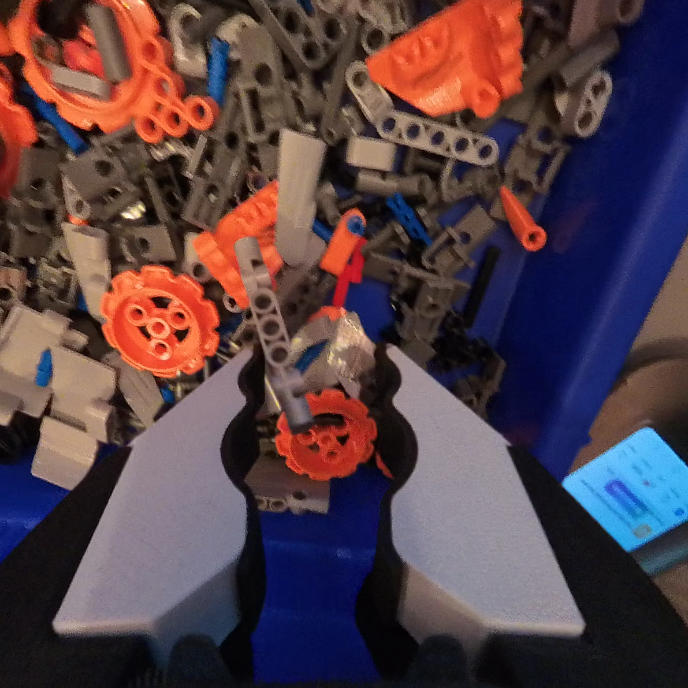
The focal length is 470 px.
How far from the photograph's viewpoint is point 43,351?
16.4cm

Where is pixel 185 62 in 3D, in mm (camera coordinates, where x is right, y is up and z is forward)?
(-44, 76, 138)

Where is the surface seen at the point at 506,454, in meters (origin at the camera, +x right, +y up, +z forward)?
(0.031, -0.022, 0.090)

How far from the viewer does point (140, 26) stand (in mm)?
137

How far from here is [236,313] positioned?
17.1 centimetres

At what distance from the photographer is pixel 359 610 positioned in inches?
5.88

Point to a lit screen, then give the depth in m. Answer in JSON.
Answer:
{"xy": [640, 490], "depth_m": 0.203}

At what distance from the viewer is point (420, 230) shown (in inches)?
6.41

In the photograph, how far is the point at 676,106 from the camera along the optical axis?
12.4 cm

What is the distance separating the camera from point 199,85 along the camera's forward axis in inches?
5.76

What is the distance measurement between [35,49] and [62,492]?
0.481 ft

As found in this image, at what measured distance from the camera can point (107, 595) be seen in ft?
0.20

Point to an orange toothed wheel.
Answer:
(325, 435)

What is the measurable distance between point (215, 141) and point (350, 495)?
142 mm
